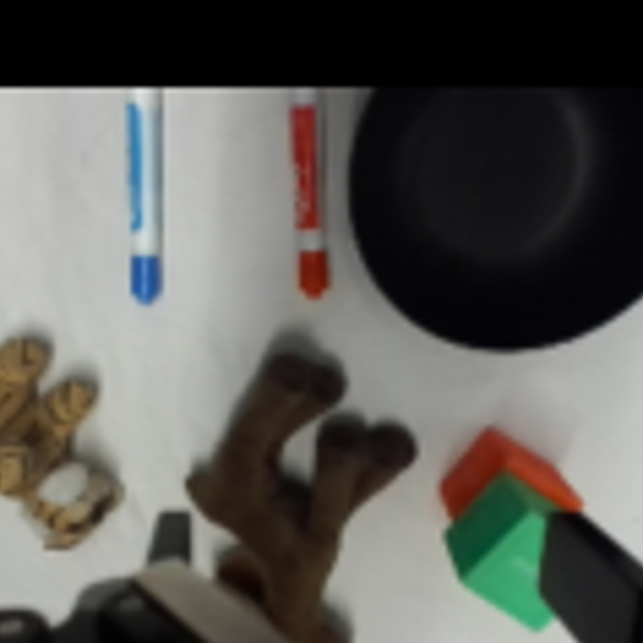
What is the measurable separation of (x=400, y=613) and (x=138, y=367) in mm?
265

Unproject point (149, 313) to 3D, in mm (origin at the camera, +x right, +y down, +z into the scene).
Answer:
(-111, -6, 424)

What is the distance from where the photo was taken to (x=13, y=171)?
40.5 cm

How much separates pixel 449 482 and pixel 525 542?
0.288 feet

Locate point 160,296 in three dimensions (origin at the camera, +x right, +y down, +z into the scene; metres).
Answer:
(-0.103, -0.016, 0.422)

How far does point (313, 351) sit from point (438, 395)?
87 mm

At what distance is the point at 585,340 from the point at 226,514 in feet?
0.82

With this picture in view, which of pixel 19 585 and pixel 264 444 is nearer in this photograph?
pixel 264 444

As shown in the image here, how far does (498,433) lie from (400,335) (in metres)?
0.09

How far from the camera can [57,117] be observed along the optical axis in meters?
0.40

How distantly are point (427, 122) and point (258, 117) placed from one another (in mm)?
95

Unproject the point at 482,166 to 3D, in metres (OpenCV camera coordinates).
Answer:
(0.089, -0.086, 0.412)

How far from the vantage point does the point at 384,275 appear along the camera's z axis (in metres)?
0.37

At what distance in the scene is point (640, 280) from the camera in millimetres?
378

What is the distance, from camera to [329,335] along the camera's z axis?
431mm

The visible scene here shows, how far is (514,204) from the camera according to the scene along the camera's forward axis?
416mm

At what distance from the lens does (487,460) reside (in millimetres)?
428

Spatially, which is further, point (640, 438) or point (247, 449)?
point (640, 438)

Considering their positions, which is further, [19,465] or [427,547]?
[427,547]

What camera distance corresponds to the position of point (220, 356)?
0.43m

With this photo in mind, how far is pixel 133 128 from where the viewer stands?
0.40 metres
